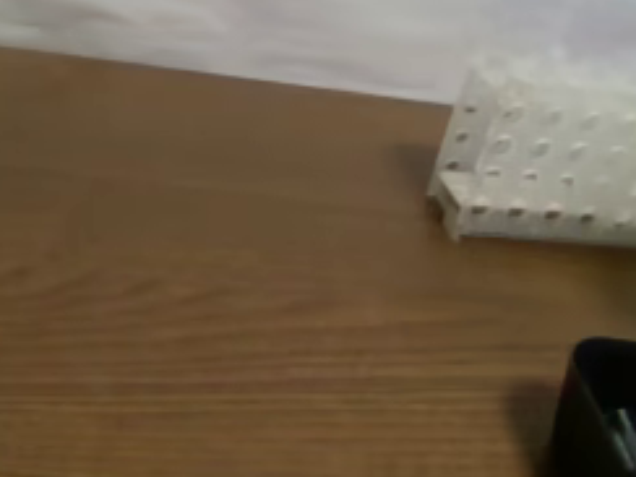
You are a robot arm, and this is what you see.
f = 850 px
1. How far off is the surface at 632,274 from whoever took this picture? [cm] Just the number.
51.2
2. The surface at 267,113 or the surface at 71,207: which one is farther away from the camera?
surface at 267,113
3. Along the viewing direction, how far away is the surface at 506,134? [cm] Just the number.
47.6
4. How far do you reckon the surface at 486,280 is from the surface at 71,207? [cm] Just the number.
22.6
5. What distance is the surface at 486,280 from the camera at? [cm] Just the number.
47.3
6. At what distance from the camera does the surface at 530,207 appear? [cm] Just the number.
50.3
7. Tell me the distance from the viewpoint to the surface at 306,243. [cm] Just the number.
46.4
